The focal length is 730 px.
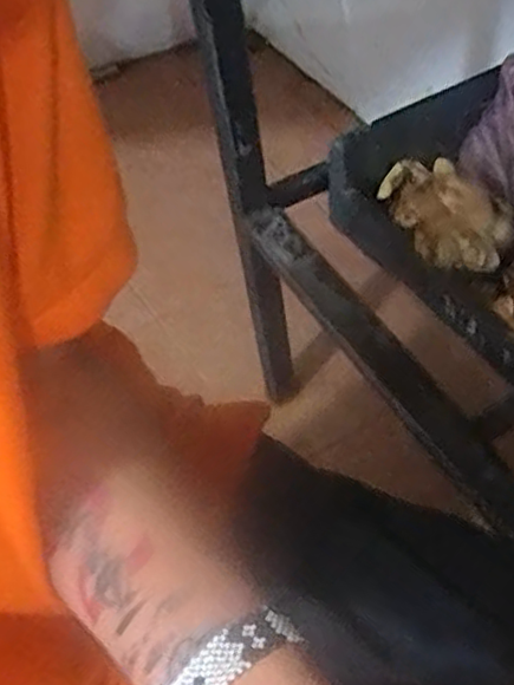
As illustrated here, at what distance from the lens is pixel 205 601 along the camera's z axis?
26.5 cm

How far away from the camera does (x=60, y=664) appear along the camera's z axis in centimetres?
34.2

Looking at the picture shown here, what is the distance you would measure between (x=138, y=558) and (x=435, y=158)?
735mm

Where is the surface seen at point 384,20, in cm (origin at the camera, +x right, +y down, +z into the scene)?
(24.7, -59.0, 144.5)

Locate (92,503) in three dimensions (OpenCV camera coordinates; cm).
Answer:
(-6.4, 6.5, 29.6)

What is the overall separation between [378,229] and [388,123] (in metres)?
0.162

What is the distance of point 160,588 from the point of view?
272mm

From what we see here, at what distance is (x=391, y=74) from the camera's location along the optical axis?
4.933 feet

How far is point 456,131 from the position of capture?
87.7 centimetres

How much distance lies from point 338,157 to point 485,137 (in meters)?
0.177

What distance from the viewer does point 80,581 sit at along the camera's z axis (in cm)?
28.7

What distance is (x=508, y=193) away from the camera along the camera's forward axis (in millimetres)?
826

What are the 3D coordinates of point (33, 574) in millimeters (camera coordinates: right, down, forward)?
(-88, 94, 297)

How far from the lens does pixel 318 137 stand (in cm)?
175.6

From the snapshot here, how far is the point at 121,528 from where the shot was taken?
289 millimetres

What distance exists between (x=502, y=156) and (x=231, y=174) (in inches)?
12.20
